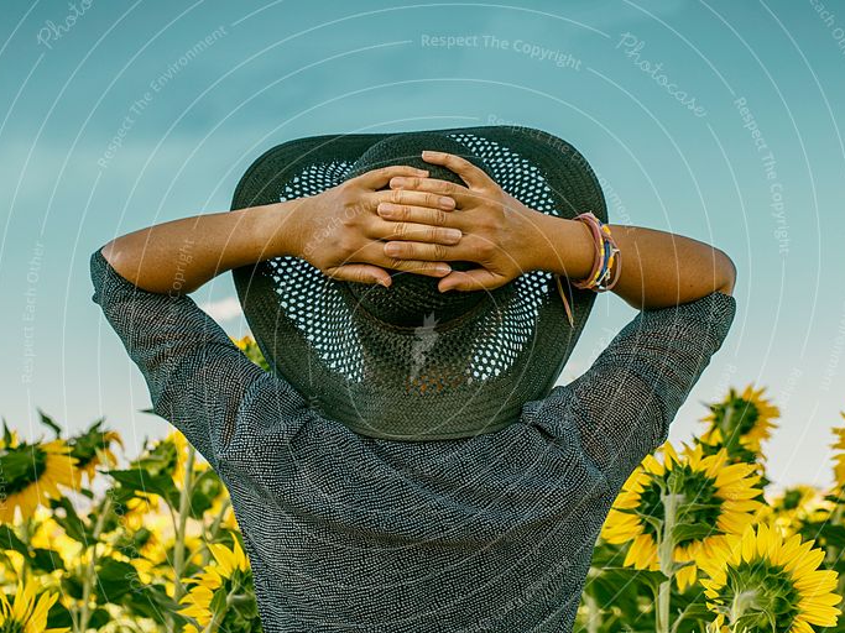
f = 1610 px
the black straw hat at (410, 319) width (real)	38 cm
